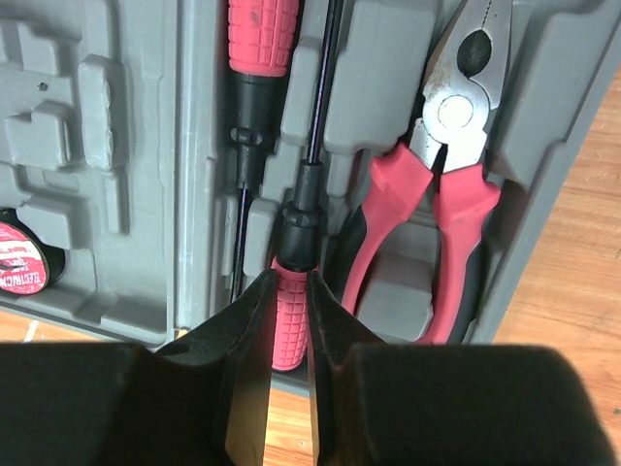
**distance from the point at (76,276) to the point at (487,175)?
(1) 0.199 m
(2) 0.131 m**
(1) 0.199 m

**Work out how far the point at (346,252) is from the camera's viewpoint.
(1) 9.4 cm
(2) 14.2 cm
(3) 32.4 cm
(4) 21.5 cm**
(2) 14.2 cm

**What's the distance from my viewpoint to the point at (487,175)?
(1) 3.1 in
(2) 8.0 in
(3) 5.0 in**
(3) 5.0 in

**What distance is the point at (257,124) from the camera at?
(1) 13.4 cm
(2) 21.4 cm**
(1) 13.4 cm

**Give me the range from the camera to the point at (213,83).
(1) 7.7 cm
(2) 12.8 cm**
(2) 12.8 cm

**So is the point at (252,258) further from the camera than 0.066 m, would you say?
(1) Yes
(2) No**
(1) Yes

